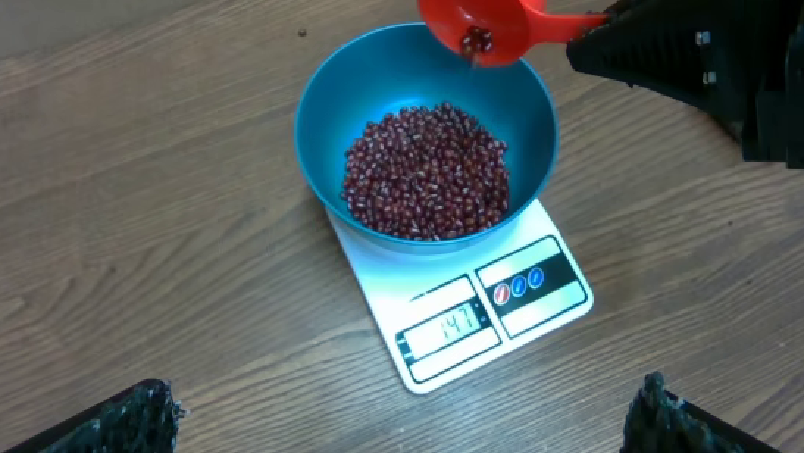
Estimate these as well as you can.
### how far sideways is the white scale at pixel (482, 315) from the tool tip
a: 0.053 metres left
b: 0.053 metres right
b

### How far to go forward till I'm level with the white scale at pixel (482, 315)?
a: 0.431 metres
b: 1.764 metres
c: 0.872 metres
d: 0.213 metres
d

### Determine the displacement, expressed in the gripper frame, that brings the fingertips to the red scoop at pixel (482, 15).
a: 0.038 metres left / 0.068 metres up / 0.197 metres forward
b: 0.038 metres right / 0.068 metres up / 0.197 metres forward
c: 0.038 metres right / 0.068 metres down / 0.197 metres forward
d: 0.038 metres left / 0.068 metres down / 0.197 metres forward
b

### Would moving the gripper 0.1 metres in its pointing direction leave it still before the blue bowl at pixel (428, 136)?
a: Yes
b: No
a

